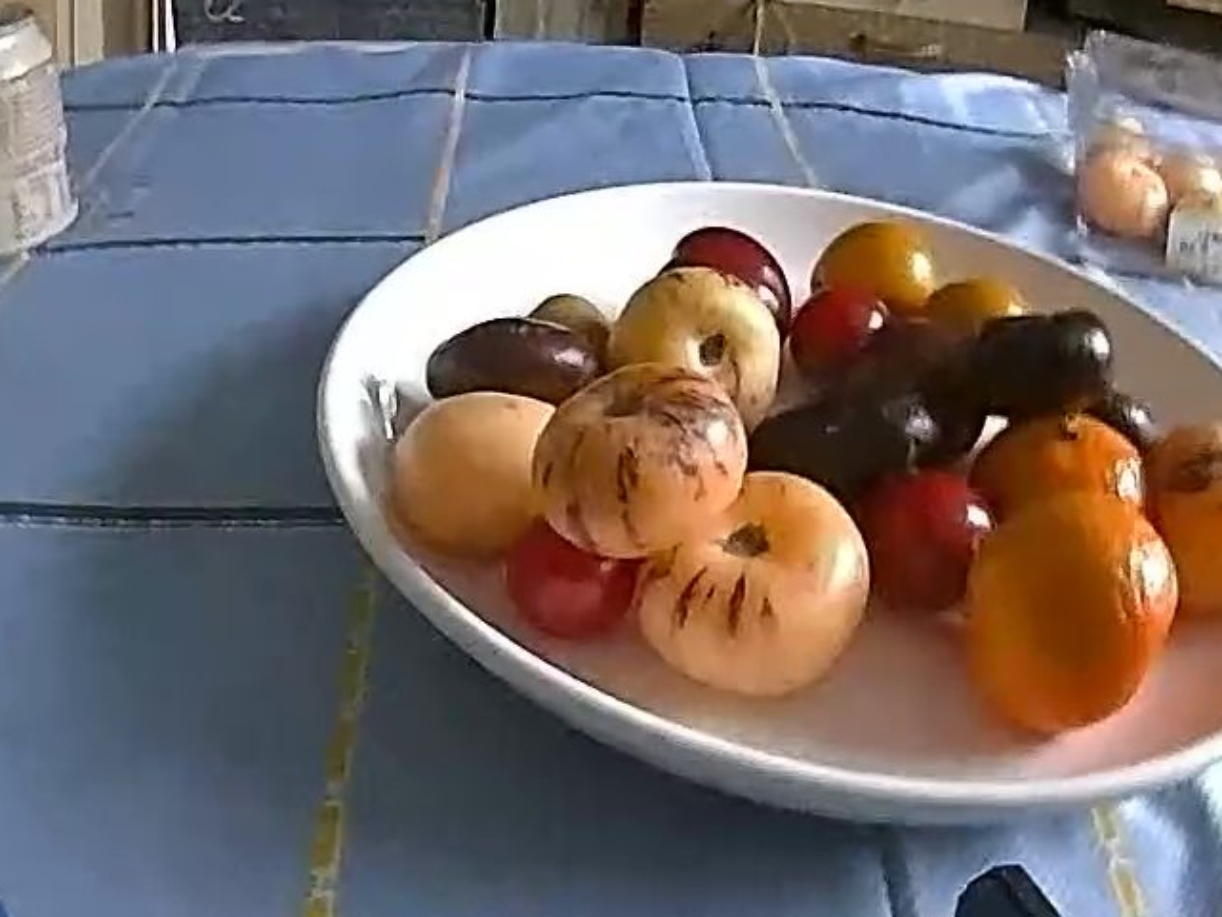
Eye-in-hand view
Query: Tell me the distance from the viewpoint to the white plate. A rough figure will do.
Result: 22 cm, roughly.
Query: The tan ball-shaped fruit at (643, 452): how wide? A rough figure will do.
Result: It's about 4 cm across.
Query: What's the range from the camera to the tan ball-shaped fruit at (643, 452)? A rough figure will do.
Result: That's 20 cm.
